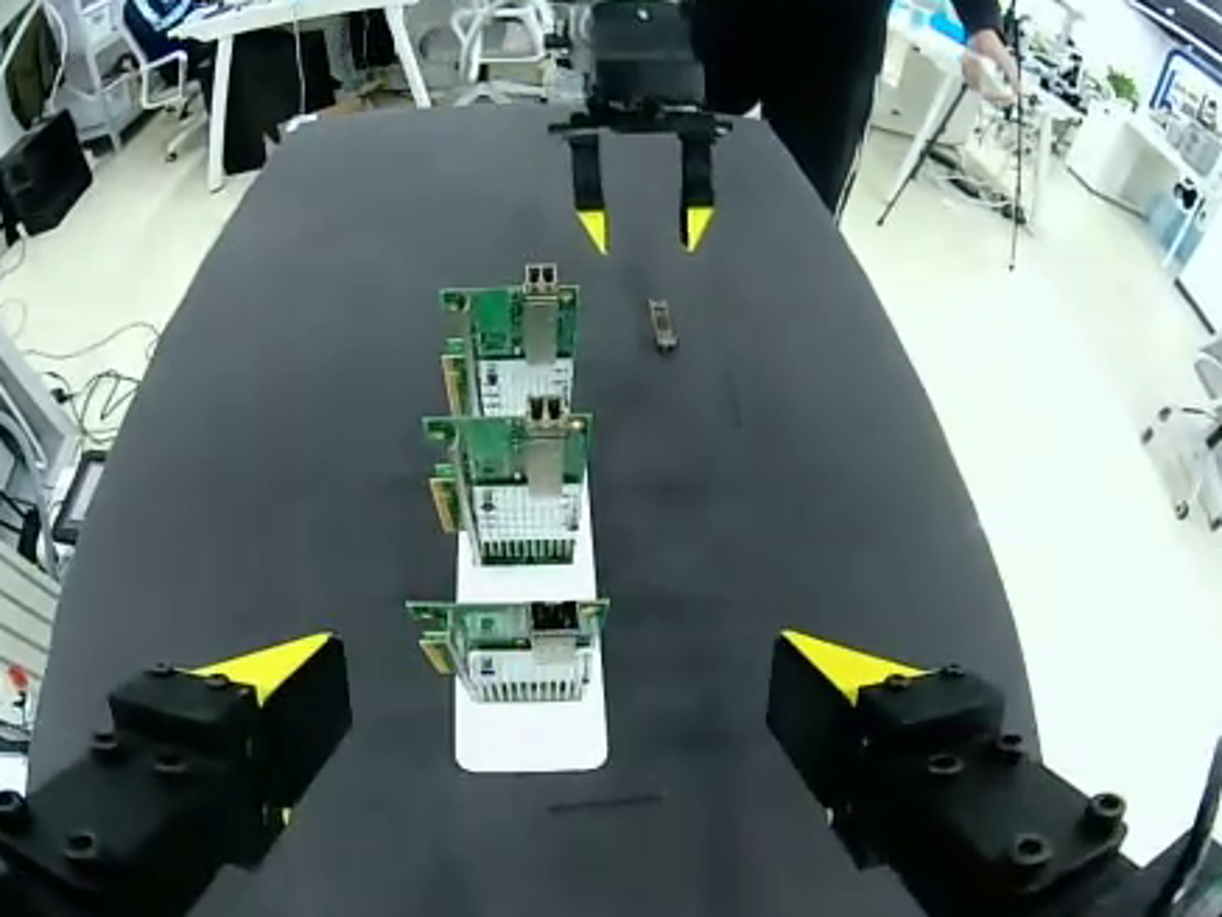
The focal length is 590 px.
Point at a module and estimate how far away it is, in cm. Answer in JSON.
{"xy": [510, 350], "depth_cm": 29.2}
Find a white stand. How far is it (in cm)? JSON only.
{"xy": [504, 736], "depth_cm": 28.1}
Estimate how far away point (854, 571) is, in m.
0.341
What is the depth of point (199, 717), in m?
0.062
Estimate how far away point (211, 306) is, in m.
0.471
